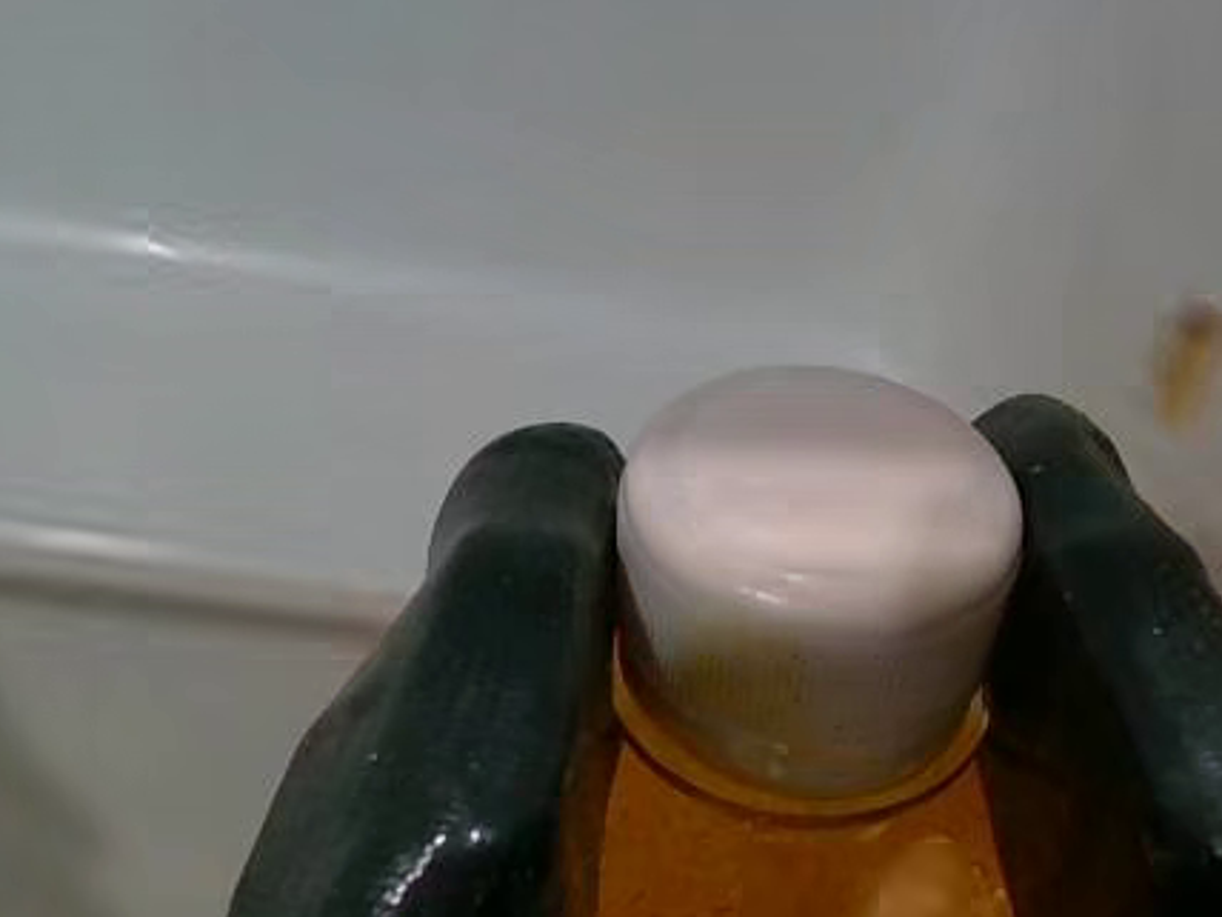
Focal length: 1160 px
* **the pale whitish cap near 820,524 width across:** 1.0 inches
* **the pale whitish cap near 820,524 depth value:** 2.9 inches
